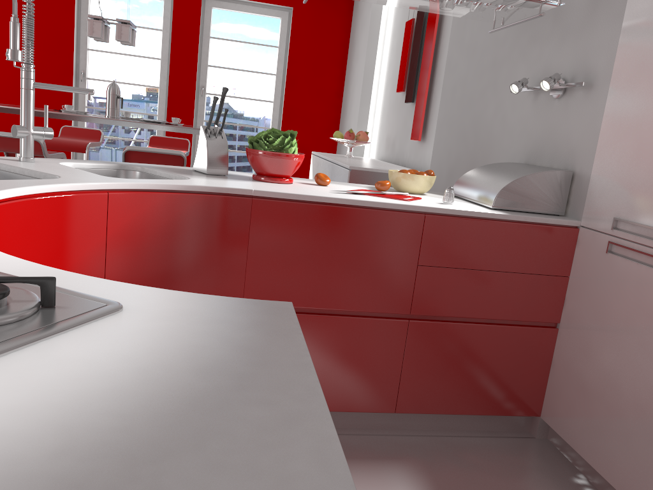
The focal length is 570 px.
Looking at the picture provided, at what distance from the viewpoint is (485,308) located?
2.09 m

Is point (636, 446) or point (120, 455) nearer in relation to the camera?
point (120, 455)

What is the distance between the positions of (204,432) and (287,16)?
263 inches

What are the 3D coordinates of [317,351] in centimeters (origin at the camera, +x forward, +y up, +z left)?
(202, -38, 3)

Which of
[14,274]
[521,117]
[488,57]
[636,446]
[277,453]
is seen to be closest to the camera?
[277,453]

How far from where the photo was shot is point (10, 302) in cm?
56

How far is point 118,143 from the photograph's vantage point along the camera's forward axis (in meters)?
6.48

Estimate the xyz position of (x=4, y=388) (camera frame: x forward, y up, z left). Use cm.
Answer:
(42, -11, 24)

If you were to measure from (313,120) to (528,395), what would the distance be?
5008 mm

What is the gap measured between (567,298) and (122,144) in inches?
221

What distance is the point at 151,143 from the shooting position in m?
5.54

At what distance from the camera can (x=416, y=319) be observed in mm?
2069

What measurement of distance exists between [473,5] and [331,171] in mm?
2373

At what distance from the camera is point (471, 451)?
6.88 feet

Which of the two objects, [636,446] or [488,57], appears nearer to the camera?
[636,446]

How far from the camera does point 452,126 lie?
3342 mm

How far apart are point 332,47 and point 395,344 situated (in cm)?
520

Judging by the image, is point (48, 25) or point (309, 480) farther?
point (48, 25)

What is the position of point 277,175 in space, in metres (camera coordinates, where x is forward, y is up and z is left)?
(2.13, 0.26, 0.18)

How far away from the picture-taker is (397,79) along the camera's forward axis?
17.3ft

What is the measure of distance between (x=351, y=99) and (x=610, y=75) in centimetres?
438

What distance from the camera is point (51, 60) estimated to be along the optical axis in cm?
608

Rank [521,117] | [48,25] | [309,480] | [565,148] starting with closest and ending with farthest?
1. [309,480]
2. [565,148]
3. [521,117]
4. [48,25]
